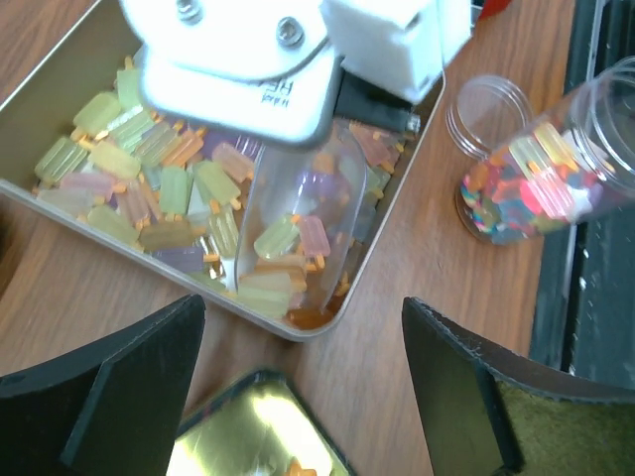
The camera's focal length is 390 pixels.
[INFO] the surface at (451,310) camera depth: 0.255 m
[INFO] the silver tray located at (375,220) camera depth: 0.230 m
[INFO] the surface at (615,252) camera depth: 0.291 m
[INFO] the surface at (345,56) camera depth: 0.066 m
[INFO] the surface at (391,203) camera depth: 0.214 m
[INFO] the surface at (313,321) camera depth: 0.214 m
